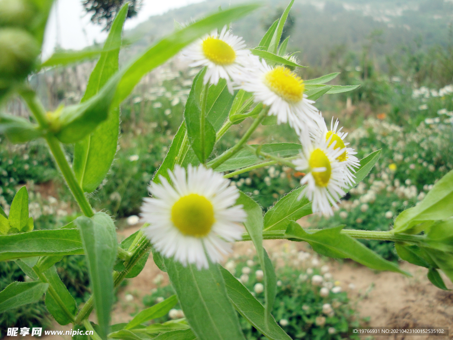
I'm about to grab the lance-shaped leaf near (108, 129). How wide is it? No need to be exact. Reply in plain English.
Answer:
0.01 m wide.
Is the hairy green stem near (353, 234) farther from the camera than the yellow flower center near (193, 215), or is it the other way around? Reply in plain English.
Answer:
The hairy green stem, I'd say.
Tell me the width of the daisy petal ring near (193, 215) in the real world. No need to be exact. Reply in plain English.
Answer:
Approximately 0.02 m.
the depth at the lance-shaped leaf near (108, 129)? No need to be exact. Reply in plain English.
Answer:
Approximately 0.08 m.
